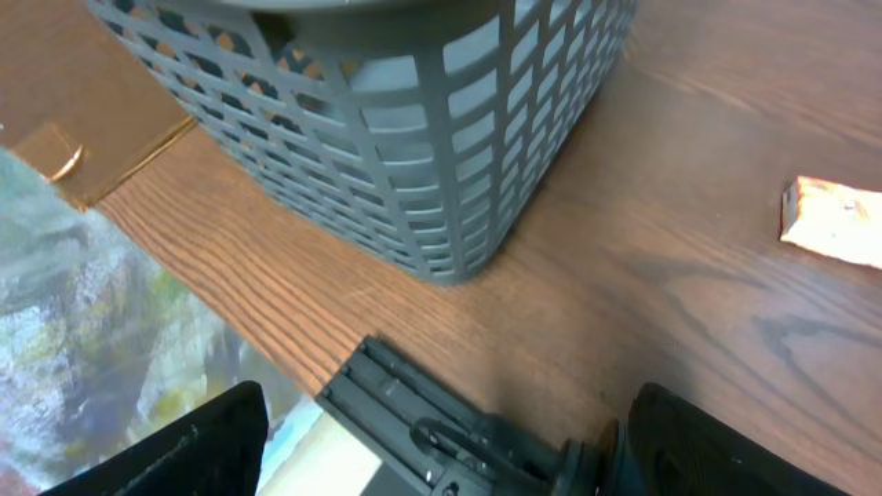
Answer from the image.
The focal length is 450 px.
Query: Must the end effector translate rightward to align with the basket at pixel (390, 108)? True or false?
Result: false
Query: How far should the end effector advance along its axis to be level with the basket? No need to be exact. Say it as you would aloud.
Result: four inches
Query: In the wrist cam view, is the basket up or down from where the gripper points, and by how much? No need to be exact. Say it as you would aloud.
Result: two inches up
